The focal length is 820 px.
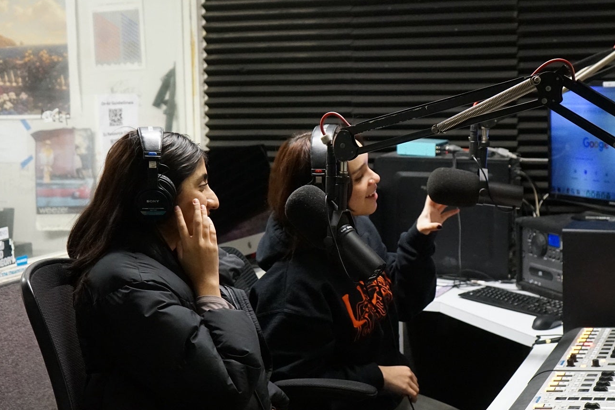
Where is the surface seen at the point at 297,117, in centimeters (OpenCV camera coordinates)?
(-5, -43, 403)

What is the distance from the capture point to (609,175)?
2857mm

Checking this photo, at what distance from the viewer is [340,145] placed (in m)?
1.39

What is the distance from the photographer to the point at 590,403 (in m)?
1.65

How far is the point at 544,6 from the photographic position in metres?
3.47

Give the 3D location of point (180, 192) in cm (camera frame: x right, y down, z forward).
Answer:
(-30, -3, 200)

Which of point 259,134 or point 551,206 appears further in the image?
point 259,134

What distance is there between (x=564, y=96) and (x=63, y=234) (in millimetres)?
2030

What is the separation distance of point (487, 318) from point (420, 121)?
137cm

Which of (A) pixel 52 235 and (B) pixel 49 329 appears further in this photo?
(A) pixel 52 235

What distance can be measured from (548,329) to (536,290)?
431 millimetres

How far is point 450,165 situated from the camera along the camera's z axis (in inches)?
129

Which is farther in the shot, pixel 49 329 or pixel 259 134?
pixel 259 134

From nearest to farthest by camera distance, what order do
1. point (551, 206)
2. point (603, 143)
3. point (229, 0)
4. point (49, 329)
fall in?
point (49, 329) < point (603, 143) < point (551, 206) < point (229, 0)

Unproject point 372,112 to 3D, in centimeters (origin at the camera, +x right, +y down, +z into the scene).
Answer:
(31, -44, 387)

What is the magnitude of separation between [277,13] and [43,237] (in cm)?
154

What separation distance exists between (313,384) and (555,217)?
124 centimetres

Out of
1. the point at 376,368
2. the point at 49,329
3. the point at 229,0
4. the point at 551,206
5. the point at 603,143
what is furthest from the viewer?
the point at 229,0

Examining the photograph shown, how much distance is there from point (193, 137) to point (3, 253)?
136 centimetres

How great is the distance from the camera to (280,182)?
249 cm

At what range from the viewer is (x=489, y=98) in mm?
1268

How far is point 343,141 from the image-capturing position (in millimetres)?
1390

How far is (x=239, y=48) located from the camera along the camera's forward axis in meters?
4.08
